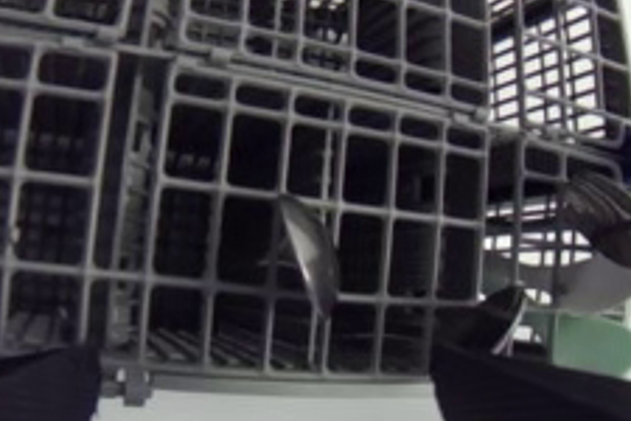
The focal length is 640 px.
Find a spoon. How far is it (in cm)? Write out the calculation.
Pixel: (307, 248)
Edges: (294, 198), (332, 306)
Size in pixels = √((332 − 294)² + (306 − 198)²) = 114 px
True size ≈ 2.6 cm
Distance from the camera = focal length × true size / size in pixels = 640 × 2.6 / 114 = 14.6 cm
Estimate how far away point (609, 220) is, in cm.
15.7
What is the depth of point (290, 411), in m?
0.268
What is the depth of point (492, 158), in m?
0.174
